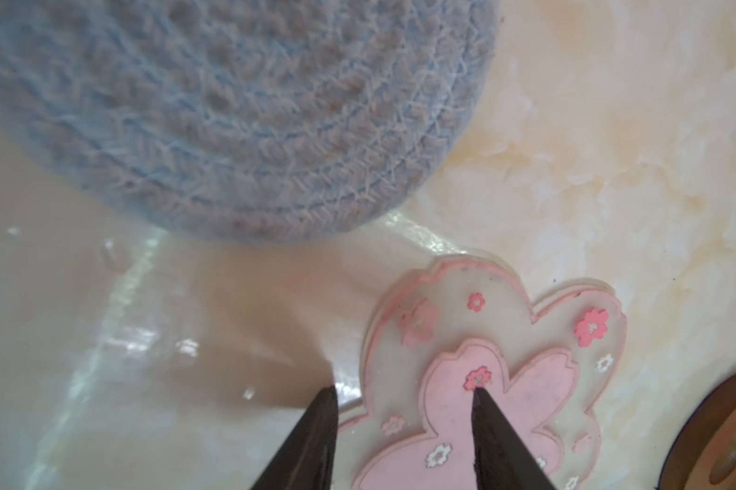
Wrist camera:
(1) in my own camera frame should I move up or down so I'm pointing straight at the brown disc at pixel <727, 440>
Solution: down
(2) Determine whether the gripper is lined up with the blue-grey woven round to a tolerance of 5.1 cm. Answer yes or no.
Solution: no
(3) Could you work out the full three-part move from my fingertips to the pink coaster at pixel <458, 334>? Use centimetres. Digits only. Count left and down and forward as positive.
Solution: [-1.9, -0.6, +1.9]
